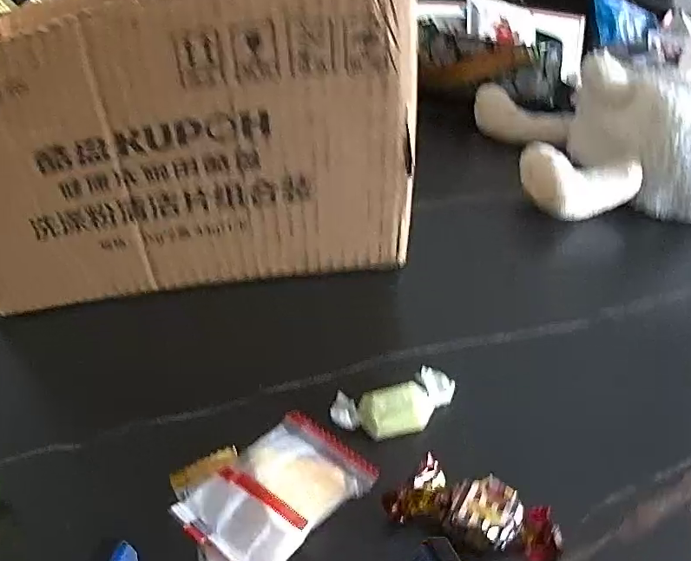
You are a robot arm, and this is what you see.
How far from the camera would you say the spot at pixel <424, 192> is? around 347mm
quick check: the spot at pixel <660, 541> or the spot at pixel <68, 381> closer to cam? the spot at pixel <660, 541>
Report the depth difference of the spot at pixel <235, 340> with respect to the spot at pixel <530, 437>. around 42mm
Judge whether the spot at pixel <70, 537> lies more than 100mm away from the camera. yes
